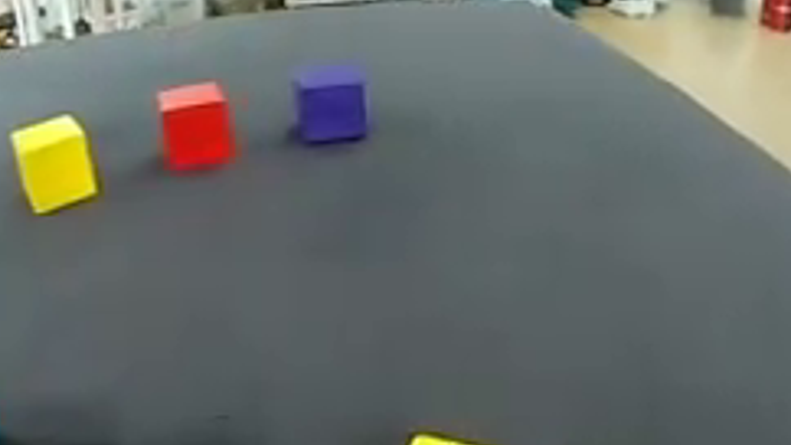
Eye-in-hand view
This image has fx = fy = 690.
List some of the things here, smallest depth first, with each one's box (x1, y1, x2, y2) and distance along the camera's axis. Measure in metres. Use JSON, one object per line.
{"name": "yellow cube", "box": [13, 115, 98, 213], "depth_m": 0.269}
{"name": "red cube", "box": [157, 82, 235, 170], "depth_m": 0.301}
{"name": "purple cube", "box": [294, 65, 369, 144], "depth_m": 0.318}

